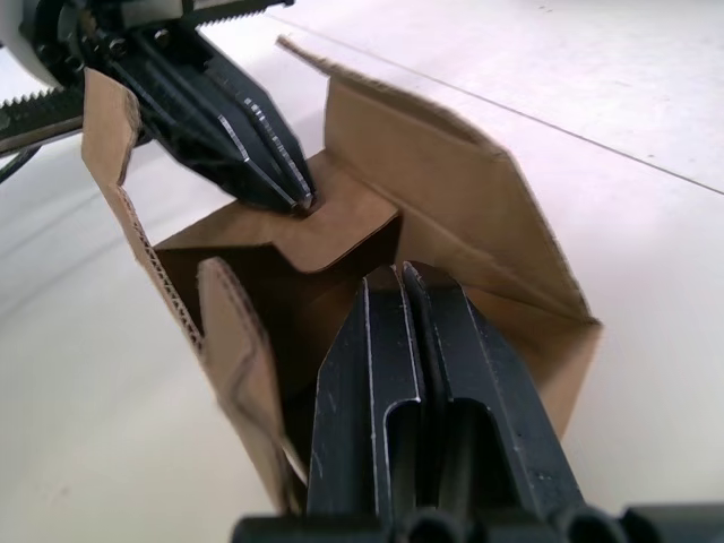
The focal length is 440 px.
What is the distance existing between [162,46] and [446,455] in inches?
5.42

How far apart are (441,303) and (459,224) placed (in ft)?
0.127

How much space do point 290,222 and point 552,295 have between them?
7.6 cm

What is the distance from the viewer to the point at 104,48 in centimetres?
12.9

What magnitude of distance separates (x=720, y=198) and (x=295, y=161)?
0.199 metres

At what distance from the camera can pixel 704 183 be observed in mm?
209

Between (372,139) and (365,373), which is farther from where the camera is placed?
(372,139)

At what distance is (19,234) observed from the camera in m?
0.263

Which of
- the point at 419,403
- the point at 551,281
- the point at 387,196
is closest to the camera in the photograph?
the point at 419,403

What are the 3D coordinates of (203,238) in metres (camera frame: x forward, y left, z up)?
(0.134, 0.047, 0.009)

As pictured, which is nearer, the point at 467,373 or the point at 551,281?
the point at 467,373

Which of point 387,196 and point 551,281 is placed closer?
point 551,281

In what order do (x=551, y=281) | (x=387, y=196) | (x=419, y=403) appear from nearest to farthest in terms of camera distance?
1. (x=419, y=403)
2. (x=551, y=281)
3. (x=387, y=196)

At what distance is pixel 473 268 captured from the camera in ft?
0.358

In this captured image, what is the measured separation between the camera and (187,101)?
0.123m

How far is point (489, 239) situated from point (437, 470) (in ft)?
0.184

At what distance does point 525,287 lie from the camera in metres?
0.099

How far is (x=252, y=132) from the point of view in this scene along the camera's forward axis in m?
0.123

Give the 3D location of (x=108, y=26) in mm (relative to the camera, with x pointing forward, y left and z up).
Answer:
(129, 74, 71)

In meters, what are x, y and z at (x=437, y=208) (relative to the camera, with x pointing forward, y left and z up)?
(0.113, -0.020, 0.015)

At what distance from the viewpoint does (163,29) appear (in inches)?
5.24

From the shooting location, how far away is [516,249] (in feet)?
0.316

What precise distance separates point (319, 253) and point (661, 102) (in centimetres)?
25.3
